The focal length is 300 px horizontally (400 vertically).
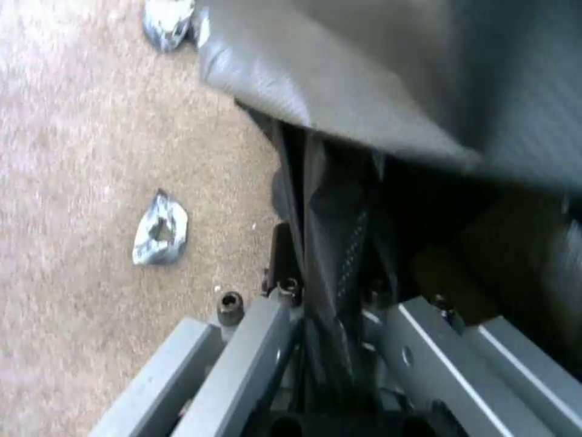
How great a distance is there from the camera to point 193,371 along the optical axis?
7.9 cm

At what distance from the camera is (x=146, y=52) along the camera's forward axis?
1.130 ft

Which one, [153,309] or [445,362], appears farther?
[153,309]

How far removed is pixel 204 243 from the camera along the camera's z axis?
0.325 m

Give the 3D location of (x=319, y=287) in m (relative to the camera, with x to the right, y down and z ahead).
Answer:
(0.010, 0.017, 0.101)

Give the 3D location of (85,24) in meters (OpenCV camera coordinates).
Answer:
(-0.234, -0.168, 0.333)

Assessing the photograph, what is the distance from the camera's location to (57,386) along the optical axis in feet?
0.898

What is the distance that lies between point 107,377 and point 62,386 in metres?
0.038

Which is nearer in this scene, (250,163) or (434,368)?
(434,368)

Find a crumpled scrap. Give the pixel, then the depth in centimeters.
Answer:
[161,229], 31.4 centimeters

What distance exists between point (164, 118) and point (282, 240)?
273mm

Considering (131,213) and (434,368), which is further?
(131,213)

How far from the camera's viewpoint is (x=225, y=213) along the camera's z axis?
336 millimetres

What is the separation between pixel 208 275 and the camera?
1.053 ft

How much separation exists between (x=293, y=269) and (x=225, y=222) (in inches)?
9.23

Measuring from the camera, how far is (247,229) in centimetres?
33.9

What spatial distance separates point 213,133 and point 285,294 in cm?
27.8

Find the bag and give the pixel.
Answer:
(330,243)

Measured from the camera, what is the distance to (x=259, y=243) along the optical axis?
34.0 cm
